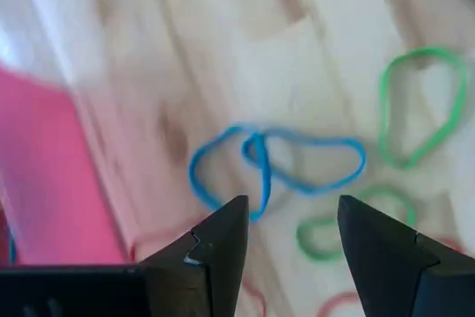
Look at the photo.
- From the jaws, how far left or right is the bin seen at (33, 176)? No need to be exact. Reply in plain English.
- The arm's lateral step to align the jaws with the bin seen at (33, 176) is 146 mm to the left.
- How far does the hand need to go straight ahead to be even with the bin seen at (33, 176)? No need to be exact. Reply in plain English.
- The approach-axis offset between the TCP and the bin seen at (33, 176) is 50 mm.
